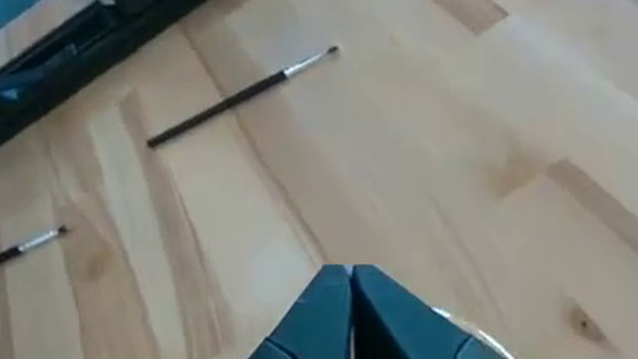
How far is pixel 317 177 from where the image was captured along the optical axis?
32.1 centimetres

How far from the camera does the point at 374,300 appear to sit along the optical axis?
88 millimetres

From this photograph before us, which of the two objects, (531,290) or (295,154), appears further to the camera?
(295,154)

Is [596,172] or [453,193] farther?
[453,193]

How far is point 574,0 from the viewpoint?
324 millimetres

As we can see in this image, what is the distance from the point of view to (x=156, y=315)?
31.0cm

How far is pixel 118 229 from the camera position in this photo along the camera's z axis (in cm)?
35.7

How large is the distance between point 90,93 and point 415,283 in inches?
12.42

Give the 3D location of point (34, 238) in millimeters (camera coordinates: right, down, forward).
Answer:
(-190, 39, 381)

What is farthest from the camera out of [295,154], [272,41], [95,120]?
[95,120]

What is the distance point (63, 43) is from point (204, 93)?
168mm

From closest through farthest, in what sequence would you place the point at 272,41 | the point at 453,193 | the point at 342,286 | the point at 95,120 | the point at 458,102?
the point at 342,286
the point at 453,193
the point at 458,102
the point at 272,41
the point at 95,120

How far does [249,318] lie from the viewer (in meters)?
0.287

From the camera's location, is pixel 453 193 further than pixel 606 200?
Yes

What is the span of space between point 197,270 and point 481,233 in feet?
0.497

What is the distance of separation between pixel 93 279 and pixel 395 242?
0.184 m

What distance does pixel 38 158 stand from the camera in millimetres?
433

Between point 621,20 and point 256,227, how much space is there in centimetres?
21.9

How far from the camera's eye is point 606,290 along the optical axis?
0.234 m

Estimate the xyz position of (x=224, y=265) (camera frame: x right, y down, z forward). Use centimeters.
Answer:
(-5.1, 4.6, 31.1)

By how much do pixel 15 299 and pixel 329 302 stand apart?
337 millimetres

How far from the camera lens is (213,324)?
0.293 meters

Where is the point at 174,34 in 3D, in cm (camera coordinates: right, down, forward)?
(-11.4, -11.4, 45.7)
